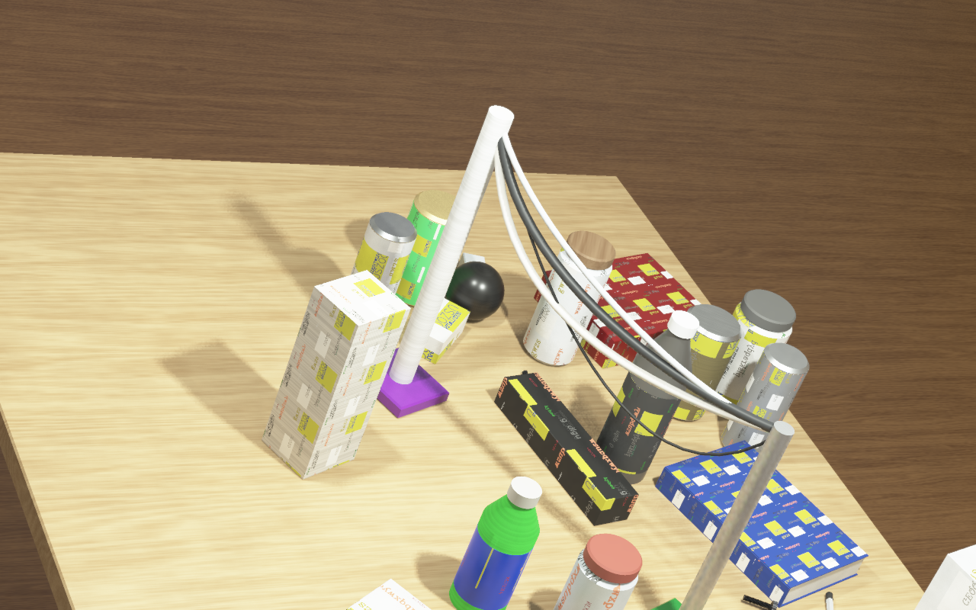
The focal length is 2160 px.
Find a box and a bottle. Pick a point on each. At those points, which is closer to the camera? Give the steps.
Box: pixel (566, 448), depth: about 224.8 cm
Bottle: pixel (499, 549), depth: about 199.7 cm
Comparison: 199.7 < 224.8
Closer: bottle
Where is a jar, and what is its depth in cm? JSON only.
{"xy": [545, 323], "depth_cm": 239.8}
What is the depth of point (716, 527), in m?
2.253
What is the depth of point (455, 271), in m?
2.425
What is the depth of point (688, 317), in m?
2.216
